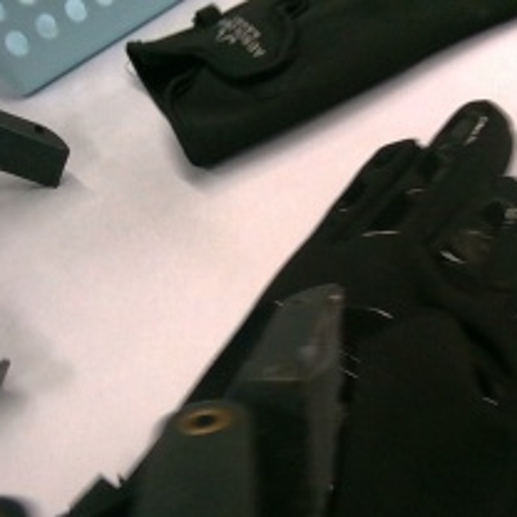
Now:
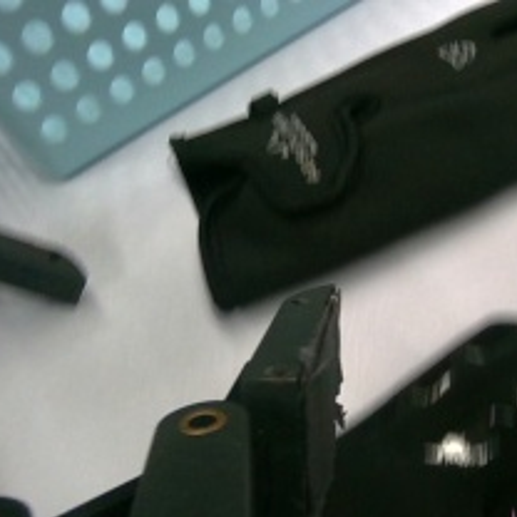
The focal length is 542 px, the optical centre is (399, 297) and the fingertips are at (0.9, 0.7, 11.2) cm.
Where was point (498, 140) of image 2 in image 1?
[409, 18]
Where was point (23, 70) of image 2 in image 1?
out of view
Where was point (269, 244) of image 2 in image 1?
[228, 107]
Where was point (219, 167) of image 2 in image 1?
[177, 58]
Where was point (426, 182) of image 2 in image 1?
[353, 51]
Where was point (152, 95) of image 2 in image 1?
[103, 19]
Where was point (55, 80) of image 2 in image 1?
out of view
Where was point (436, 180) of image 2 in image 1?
[361, 49]
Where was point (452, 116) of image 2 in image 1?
[370, 4]
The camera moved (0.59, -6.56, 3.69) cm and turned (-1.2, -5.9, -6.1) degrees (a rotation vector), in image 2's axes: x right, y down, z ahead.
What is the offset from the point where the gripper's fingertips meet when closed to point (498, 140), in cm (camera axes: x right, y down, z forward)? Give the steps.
Match in image 1: (409, 18)
Lens distortion: small
Without the rotation = (409, 18) rotated by (1.2, 5.9, 6.1) degrees = (496, 6)
Parallax in y = 6 - 140 = -134 px
Pixels from centre = 6 - 297 = -291 px
Depth = (focal length * move down - pixels from centre * move ahead) / parallax = (542 * (-6.56) - (-291) * 3.69) / (-134) = (-3555.52 - (-1073.79)) / (-134) = -2481.73 / (-134) = 18.5 cm
Right of the camera = (x - centre x) * depth / focal length = (498 - 399) * 18.5 / 542 = 3.4 cm
Down from the camera = (y - centre y) * depth / focal length = (140 - 297) * 18.5 / 542 = -5.4 cm
Offset = (right, down, depth) - fingertips = (3.4, -5.4, 18.5) - (0.9, 0.7, 11.2) = (2.5, -6.1, 7.3) cm
Is that point where the fingertips would close? no
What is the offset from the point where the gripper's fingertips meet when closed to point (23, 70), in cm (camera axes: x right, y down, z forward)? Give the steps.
Match in image 1: out of view, so can't triangulate
Depth ≈ 19.0 cm
Right of the camera = (x - centre x) * depth / focal length = (23 - 399) * 19.0 / 542 = -13.2 cm
Down from the camera = (y - centre y) * depth / focal length = (70 - 297) * 19.0 / 542 = -8.0 cm
Offset = (right, down, depth) - fingertips = (-13.2, -8.0, 19.0) - (0.9, 0.7, 11.2) = (-14.1, -8.7, 7.8) cm
Is that point where the fingertips would close? no
